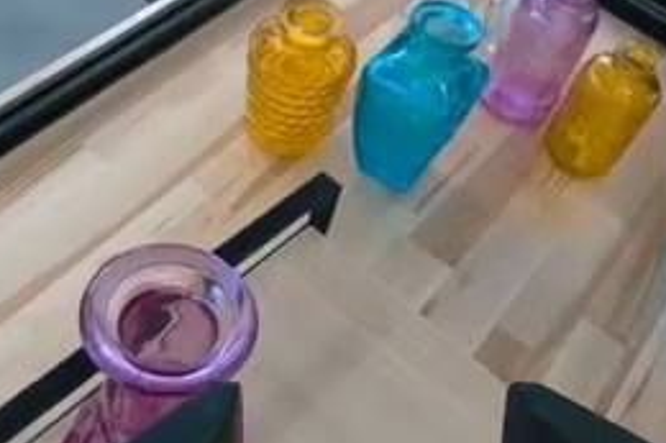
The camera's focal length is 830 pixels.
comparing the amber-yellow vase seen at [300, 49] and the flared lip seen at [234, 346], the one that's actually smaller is the flared lip.
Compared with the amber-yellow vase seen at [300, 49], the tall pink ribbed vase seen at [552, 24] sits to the right in the photo.
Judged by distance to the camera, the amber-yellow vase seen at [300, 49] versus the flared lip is farther.
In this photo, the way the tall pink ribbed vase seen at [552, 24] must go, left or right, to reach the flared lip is left.
